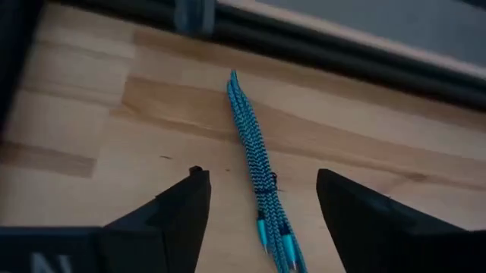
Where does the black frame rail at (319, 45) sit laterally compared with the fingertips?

1.5 in to the right

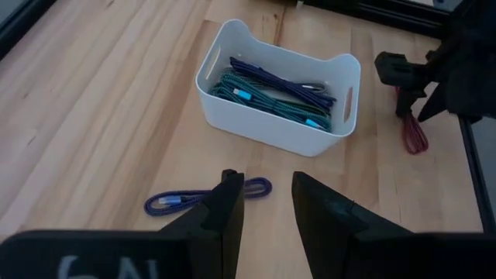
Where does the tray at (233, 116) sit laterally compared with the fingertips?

1.2 in to the left

